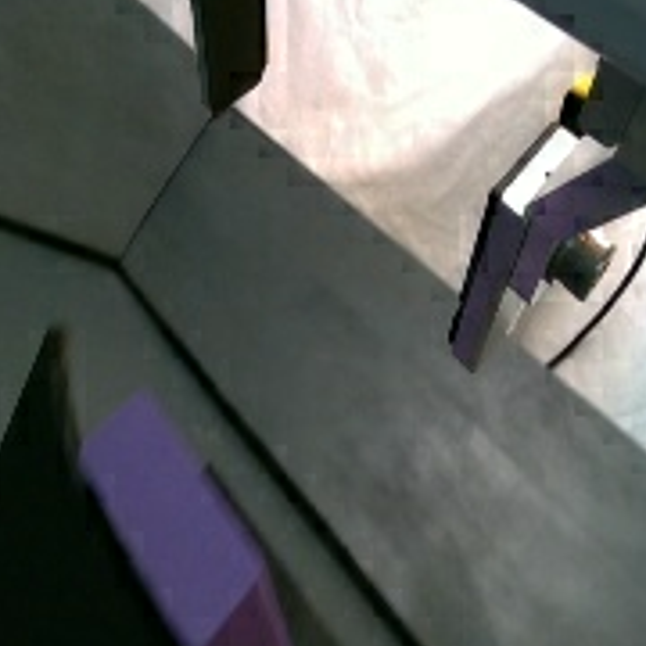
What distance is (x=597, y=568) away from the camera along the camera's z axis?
351 millimetres

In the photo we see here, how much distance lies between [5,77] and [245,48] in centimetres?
29.8

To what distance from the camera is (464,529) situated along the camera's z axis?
361 millimetres

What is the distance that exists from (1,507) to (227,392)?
253 mm

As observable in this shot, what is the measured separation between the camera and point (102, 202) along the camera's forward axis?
0.47 metres

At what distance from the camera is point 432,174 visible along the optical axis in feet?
1.94

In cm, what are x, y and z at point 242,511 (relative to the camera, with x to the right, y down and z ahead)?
(-3.5, 6.1, 24.3)

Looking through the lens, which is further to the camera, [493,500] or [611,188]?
[493,500]

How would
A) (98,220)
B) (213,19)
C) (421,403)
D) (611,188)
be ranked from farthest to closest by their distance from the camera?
1. (98,220)
2. (421,403)
3. (213,19)
4. (611,188)

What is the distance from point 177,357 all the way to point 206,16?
0.28 metres

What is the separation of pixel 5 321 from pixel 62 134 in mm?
174

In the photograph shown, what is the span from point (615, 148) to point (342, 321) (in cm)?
33.1

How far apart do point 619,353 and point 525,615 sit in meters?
0.25

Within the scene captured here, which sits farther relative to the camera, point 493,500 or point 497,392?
point 497,392

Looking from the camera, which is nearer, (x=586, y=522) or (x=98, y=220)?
(x=586, y=522)

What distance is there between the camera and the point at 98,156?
47.2cm

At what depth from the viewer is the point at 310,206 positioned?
526 millimetres

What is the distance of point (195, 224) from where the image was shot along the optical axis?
51.1cm

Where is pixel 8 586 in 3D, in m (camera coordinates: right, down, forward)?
(-0.089, 0.056, 0.156)

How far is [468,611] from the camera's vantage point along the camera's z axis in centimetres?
33.4

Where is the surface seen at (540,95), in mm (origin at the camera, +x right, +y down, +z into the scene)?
(216, -170, 560)

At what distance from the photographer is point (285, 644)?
0.16 m

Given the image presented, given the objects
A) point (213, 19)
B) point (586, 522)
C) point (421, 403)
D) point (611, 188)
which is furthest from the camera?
point (421, 403)
